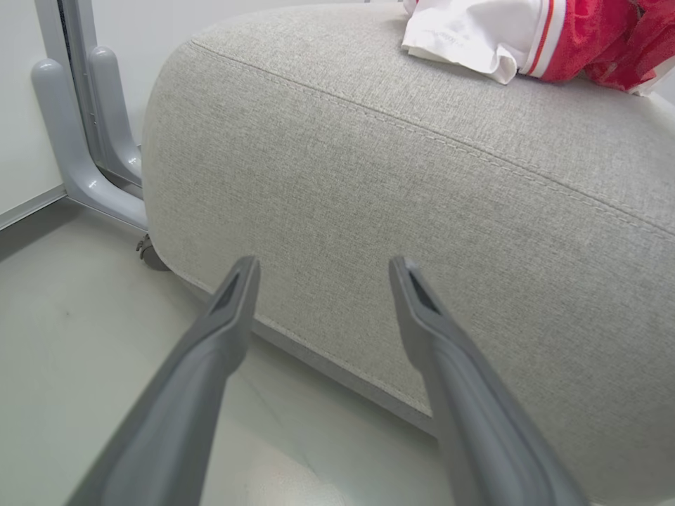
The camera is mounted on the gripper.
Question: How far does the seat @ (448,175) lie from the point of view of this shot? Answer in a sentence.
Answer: I'd estimate 203 mm.

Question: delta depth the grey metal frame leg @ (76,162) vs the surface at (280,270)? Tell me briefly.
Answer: About 174 mm.

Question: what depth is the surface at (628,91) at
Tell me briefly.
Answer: Roughly 268 mm from the viewpoint.

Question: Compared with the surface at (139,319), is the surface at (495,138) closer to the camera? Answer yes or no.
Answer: yes

